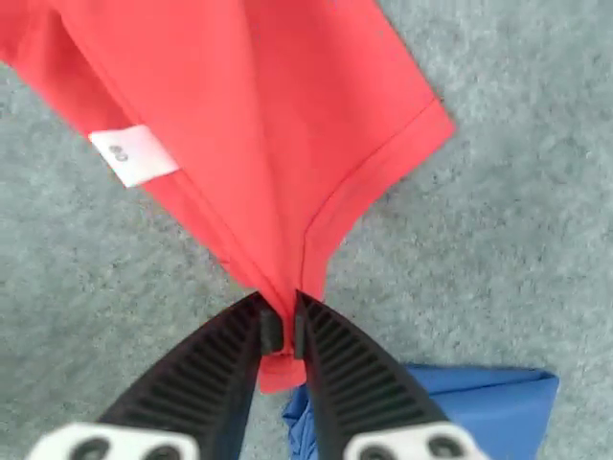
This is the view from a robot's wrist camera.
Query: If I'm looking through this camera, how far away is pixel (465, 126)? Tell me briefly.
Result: Pixel (465, 126) sits about 22.3 cm away.
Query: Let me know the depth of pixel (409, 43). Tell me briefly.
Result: I'd estimate 20.3 cm.
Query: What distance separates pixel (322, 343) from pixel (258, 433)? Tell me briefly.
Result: It's about 20.4 cm.
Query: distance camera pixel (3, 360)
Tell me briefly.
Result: That's 22.1 cm.
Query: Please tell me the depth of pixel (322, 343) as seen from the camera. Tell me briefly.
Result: Somewhere near 10.7 cm.
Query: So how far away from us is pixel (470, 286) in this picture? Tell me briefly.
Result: Roughly 25.9 cm from the viewpoint.
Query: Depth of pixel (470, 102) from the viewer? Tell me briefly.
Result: It's 21.9 cm away.
